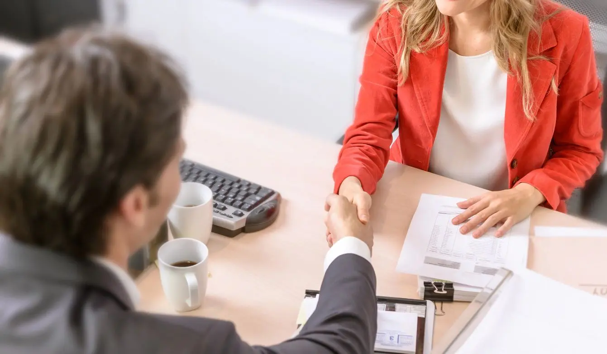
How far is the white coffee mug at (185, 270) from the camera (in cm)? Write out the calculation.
Opposite edges: (182, 238), (182, 312)
Actual span ≈ 10.9 cm
Apparent span = 312 − 238 = 74 px
Focal length ≈ 610 px
Distance = focal length × actual span / apparent span = 610 × 10.9 / 74 = 89.9 cm
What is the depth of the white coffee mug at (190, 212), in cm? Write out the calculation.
Opposite edges: (190, 181), (190, 238)
Actual span ≈ 9.2 cm
Apparent span = 238 − 181 = 57 px
Distance = focal length × actual span / apparent span = 610 × 9.2 / 57 = 98.5 cm
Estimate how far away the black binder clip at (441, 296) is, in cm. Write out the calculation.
Opposite edges: (437, 280), (437, 315)
Actual span ≈ 5.3 cm
Apparent span = 315 − 280 = 35 px
Distance = focal length × actual span / apparent span = 610 × 5.3 / 35 = 92.4 cm
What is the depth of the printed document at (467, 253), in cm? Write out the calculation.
Opposite edges: (407, 231), (527, 253)
Actual span ≈ 20.4 cm
Apparent span = √((527 − 407)² + (253 − 231)²) = 122 px
Distance = focal length × actual span / apparent span = 610 × 20.4 / 122 = 102.0 cm
